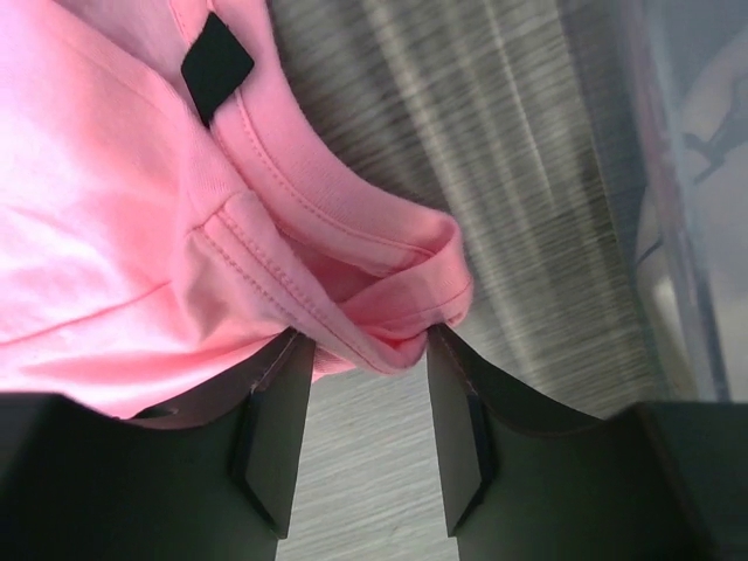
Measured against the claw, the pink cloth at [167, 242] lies left.
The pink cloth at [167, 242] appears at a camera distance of 129 mm.
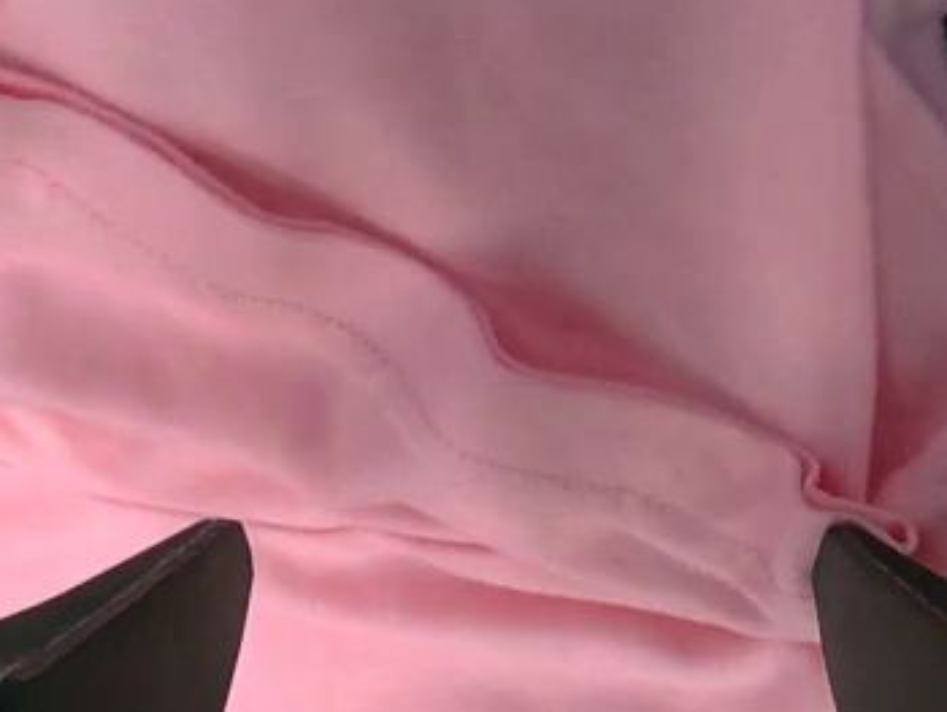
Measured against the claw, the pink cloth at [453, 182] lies left.
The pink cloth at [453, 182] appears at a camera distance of 152 mm.
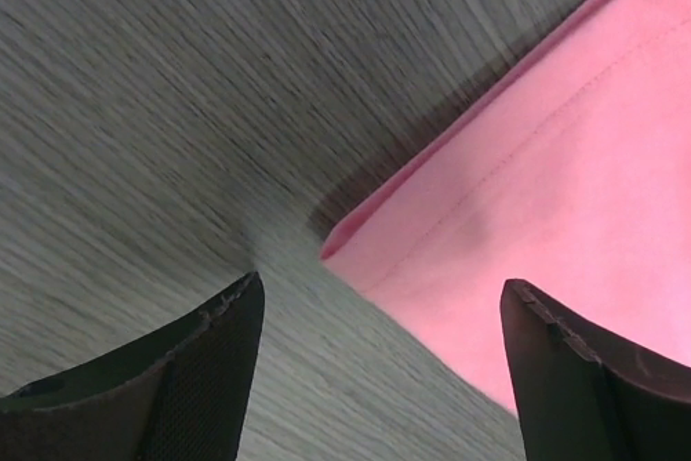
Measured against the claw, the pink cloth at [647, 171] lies right.
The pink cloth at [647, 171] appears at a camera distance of 181 mm.
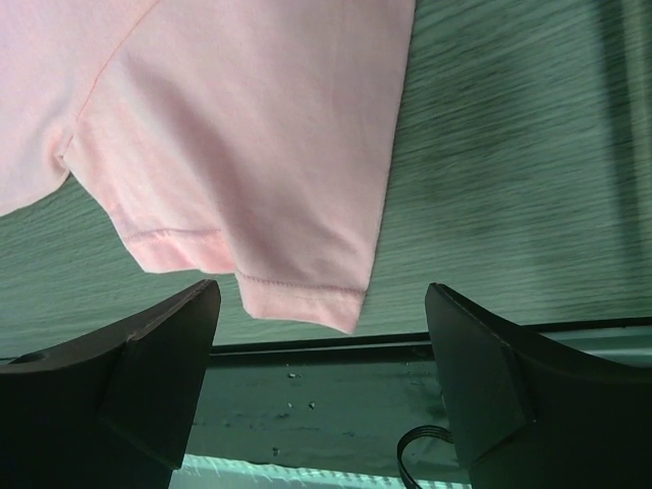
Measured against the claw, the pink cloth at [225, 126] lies left.
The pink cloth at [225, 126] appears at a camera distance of 176 mm.
